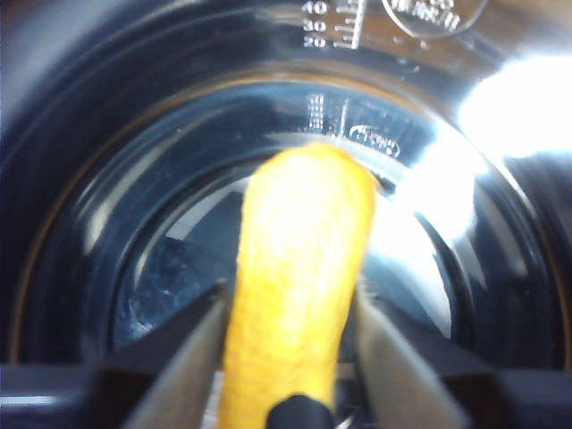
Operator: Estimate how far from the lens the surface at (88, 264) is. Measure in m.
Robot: 0.146
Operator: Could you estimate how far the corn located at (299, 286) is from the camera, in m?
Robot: 0.107
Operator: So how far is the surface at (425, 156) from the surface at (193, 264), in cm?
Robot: 10.0
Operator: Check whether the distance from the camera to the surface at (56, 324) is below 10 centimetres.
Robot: no
